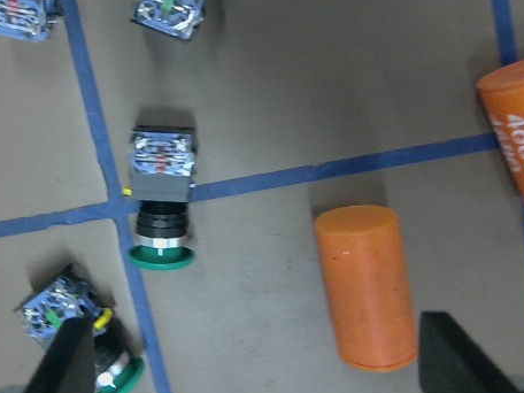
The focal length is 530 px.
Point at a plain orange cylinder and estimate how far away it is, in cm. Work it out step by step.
Location: (359, 237)
Opposite edges: (354, 205), (381, 371)
Size in pixels = √((381 - 354)² + (371 - 205)²) = 168 px
Real size ≈ 9.1 cm
Depth = focal length · real size / size in pixels = 530 · 9.1 / 168 = 28.7 cm
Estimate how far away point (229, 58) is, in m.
0.308
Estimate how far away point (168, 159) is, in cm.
29.0
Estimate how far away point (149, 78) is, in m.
0.311
